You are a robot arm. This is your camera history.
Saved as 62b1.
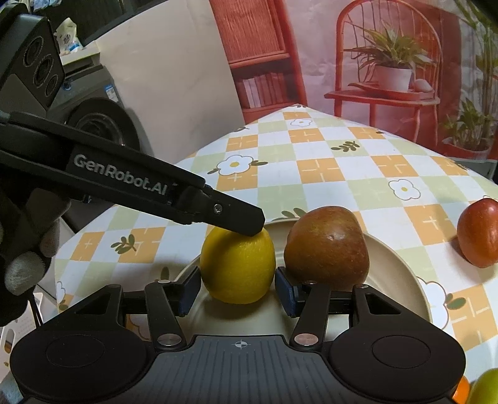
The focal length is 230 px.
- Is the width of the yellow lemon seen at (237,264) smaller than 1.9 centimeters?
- No.
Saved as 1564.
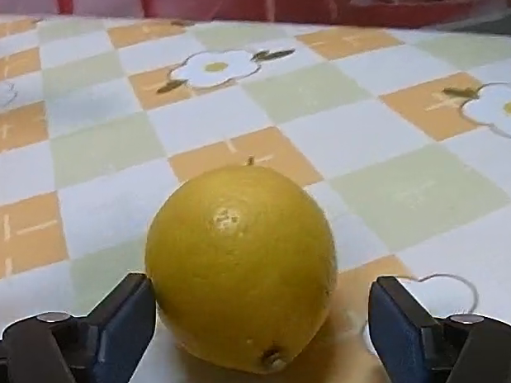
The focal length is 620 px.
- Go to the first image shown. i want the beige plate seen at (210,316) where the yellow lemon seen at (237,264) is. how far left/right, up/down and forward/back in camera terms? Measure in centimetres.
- Right by 2.2 centimeters, then up by 5.2 centimeters, then back by 4.3 centimeters.
